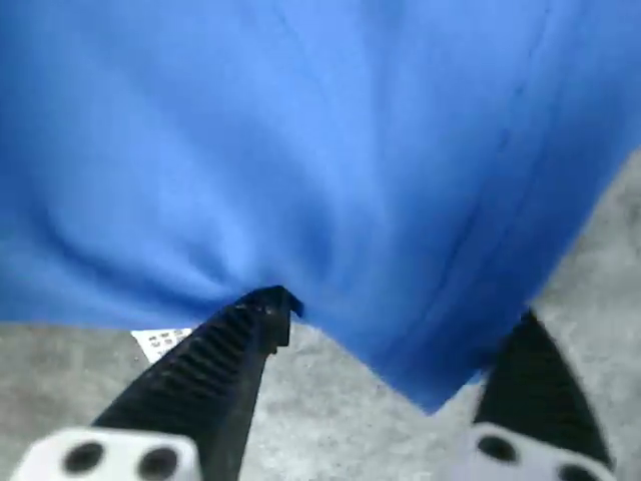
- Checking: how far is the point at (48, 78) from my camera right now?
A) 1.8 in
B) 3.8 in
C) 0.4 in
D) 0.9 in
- B
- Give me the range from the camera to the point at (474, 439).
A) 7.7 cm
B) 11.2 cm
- A
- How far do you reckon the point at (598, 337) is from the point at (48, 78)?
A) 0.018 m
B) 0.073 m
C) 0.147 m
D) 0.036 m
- C
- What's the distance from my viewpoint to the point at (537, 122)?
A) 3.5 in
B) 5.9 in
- A
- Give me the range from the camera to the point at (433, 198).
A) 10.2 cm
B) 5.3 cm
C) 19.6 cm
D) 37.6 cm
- A
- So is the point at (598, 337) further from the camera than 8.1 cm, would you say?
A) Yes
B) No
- A
